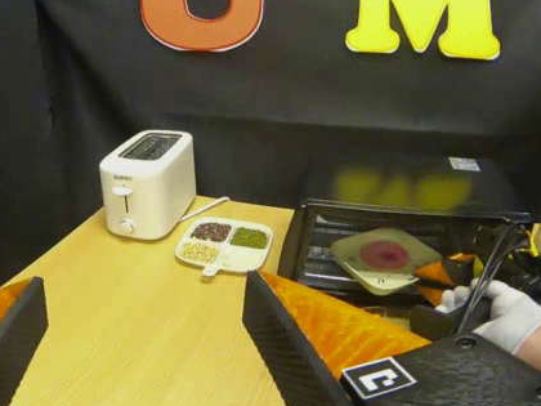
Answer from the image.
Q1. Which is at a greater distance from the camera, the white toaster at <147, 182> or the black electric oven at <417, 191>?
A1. The white toaster

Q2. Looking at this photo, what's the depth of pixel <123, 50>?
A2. ~79.7 centimeters

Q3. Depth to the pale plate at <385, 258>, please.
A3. ~58.3 centimeters

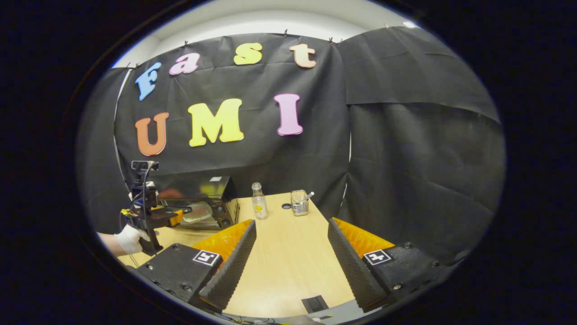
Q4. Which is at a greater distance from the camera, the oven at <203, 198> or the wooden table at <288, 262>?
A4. The oven

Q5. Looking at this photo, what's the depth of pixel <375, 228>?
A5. ~74.4 centimeters

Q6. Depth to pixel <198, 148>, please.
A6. ~70.9 centimeters

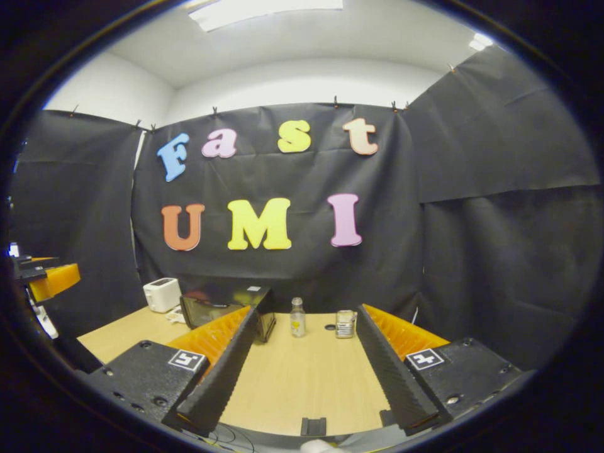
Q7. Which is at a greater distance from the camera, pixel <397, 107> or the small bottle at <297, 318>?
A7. Pixel <397, 107>

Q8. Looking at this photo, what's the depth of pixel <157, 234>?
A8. ~96.0 centimeters

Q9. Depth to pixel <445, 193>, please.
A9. ~73.9 centimeters

